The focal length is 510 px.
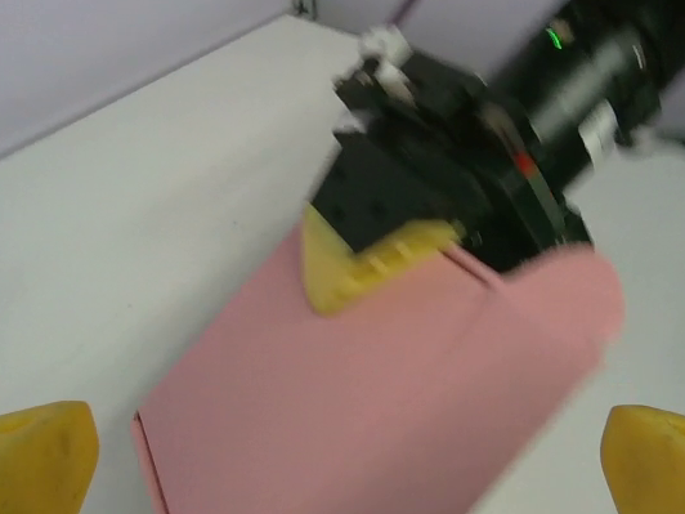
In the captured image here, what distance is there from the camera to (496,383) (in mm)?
152

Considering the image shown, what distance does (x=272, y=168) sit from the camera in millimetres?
497

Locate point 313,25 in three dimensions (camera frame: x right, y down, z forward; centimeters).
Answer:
(-4.2, -33.5, 71.7)

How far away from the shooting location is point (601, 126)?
7.17 inches

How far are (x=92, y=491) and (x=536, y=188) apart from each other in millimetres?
293

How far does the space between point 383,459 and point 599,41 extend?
161 millimetres

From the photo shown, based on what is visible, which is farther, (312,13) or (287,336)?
(312,13)

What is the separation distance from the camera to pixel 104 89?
24.10 inches

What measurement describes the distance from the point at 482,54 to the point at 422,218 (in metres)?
0.566

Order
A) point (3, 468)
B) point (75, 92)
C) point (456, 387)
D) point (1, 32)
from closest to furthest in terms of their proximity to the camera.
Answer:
1. point (3, 468)
2. point (456, 387)
3. point (1, 32)
4. point (75, 92)

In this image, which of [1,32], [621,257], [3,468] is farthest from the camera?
[1,32]

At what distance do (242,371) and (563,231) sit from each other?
139 mm

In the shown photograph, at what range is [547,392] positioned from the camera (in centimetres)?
14.5

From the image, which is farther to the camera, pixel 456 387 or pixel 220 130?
pixel 220 130

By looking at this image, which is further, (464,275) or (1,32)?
(1,32)

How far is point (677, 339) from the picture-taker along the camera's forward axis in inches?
14.00

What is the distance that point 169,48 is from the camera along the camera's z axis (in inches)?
26.08

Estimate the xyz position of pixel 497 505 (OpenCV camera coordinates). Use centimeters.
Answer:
(8.7, 13.9, 28.7)

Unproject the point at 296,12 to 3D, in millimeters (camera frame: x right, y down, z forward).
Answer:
(-74, -398, 806)

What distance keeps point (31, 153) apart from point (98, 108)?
0.102 meters

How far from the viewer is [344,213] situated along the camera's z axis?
17.8 cm

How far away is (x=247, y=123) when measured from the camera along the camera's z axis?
551 mm

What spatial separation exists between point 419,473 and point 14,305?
36.3 cm
